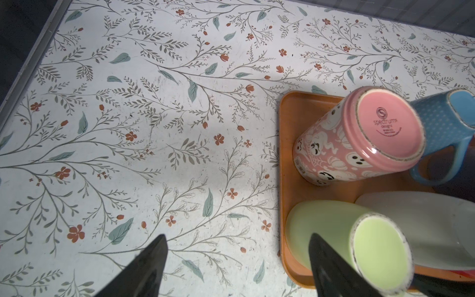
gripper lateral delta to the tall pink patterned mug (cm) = right by 12
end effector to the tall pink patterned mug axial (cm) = 7
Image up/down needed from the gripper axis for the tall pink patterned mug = up
